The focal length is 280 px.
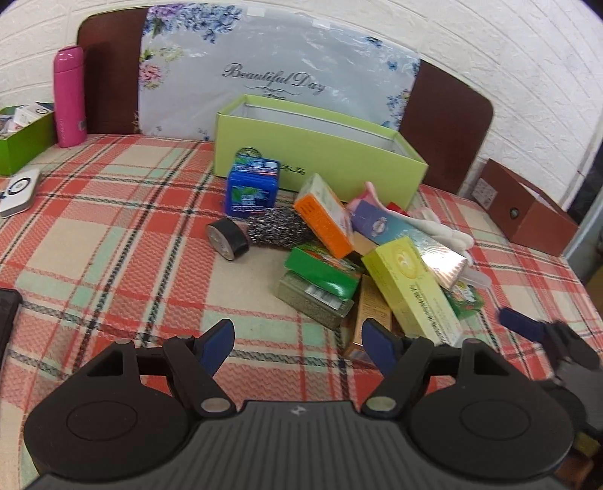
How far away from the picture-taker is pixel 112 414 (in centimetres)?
4.8

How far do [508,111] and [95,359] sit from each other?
756 mm

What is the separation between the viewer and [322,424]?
5.4 centimetres

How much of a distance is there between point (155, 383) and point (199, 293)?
9.0 centimetres

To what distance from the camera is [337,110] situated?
0.441 meters

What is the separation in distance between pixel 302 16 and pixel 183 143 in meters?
0.297

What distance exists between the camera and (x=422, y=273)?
0.244m

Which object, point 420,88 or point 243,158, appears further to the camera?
point 420,88

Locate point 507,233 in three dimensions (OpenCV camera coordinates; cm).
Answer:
(43.4, -4.4, 45.8)

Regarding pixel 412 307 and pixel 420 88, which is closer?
pixel 412 307

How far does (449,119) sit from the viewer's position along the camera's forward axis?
0.448m

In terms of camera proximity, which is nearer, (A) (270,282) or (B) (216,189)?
(A) (270,282)

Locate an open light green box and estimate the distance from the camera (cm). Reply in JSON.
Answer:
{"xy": [320, 158], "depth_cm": 33.0}

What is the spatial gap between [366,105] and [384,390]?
48.6cm

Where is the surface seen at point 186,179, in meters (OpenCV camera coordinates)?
(-0.147, -0.100, 0.341)

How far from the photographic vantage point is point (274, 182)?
28.5 centimetres

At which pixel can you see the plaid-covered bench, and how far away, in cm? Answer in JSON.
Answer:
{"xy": [113, 245], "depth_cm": 23.6}

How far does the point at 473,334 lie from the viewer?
0.871ft

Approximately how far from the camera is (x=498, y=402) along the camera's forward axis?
0.164 ft
